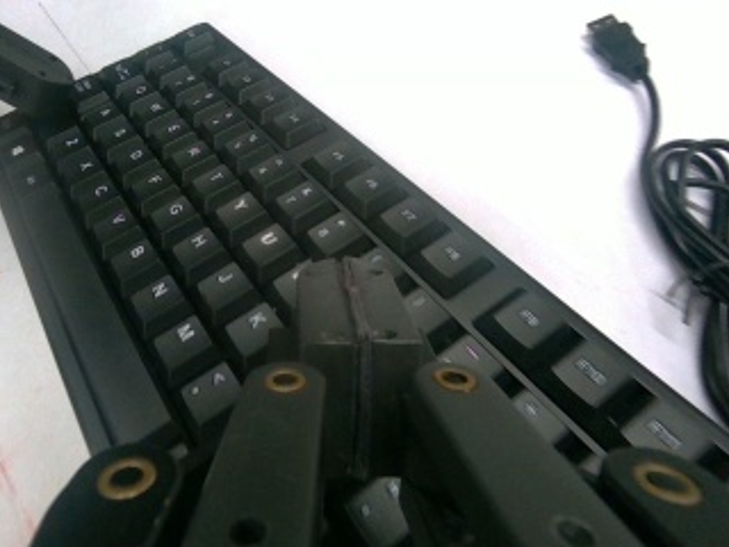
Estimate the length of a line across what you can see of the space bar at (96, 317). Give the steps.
Physical size ≈ 1.6 cm
Edge pixels: (66, 333), (115, 308)
Size in the image = √((115 - 66)² + (333 - 308)²) = 55 px
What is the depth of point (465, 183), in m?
0.19
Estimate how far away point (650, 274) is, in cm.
15.9
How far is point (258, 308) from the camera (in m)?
0.14
